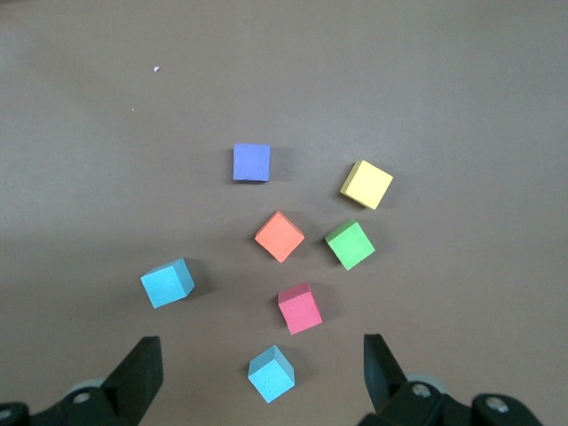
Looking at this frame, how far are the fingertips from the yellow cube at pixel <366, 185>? approx. 43.8 cm
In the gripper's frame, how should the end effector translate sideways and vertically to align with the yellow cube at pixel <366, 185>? right 14.6 cm, up 6.0 cm
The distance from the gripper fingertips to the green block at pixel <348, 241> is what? approx. 42.0 cm
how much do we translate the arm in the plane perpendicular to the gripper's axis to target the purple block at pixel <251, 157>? left 4.1 cm, up 10.6 cm
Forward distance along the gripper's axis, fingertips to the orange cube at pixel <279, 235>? approx. 40.8 cm
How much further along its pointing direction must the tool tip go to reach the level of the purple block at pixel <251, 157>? approx. 41.4 cm
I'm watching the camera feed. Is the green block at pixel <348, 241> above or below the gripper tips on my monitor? above
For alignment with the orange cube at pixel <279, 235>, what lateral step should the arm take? right 0.3 cm
